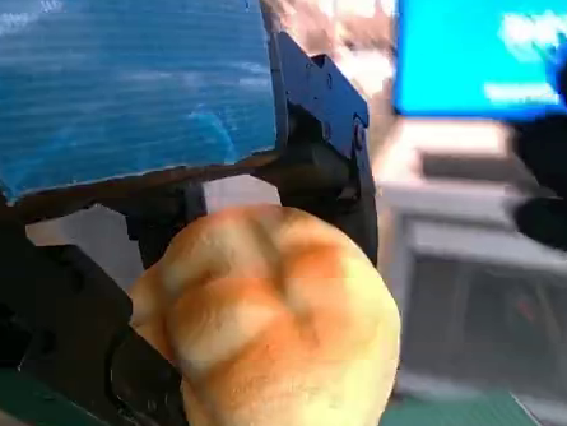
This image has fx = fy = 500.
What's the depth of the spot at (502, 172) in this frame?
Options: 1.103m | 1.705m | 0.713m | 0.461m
1.103m
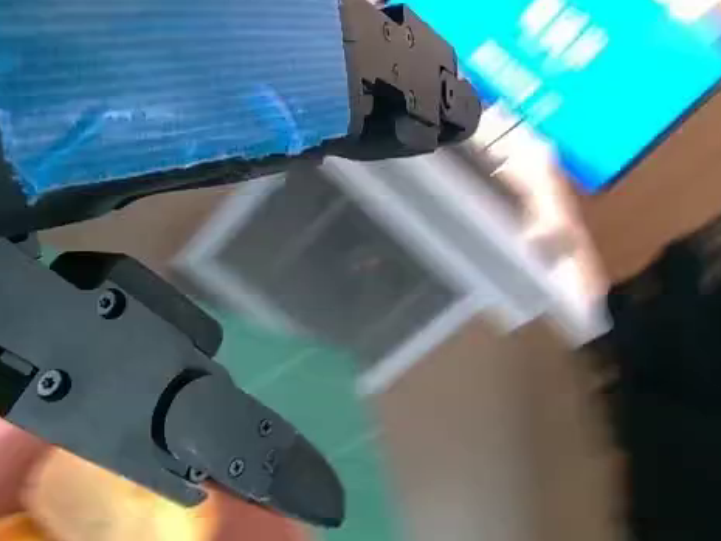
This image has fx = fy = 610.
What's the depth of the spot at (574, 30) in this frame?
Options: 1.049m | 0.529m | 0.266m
1.049m
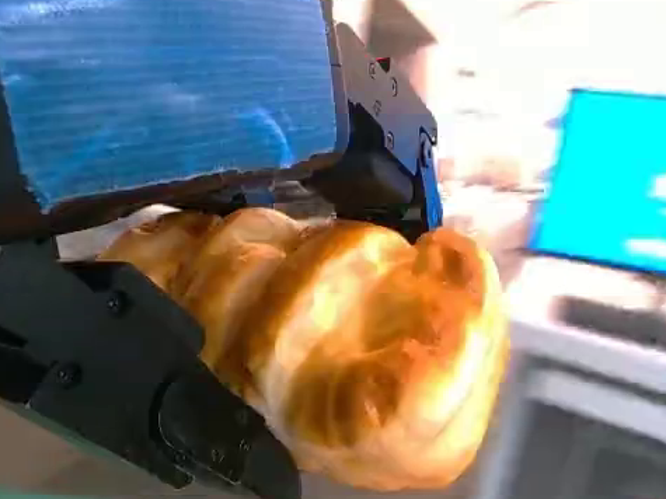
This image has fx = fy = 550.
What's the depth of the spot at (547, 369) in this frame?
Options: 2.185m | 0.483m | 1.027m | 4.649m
1.027m
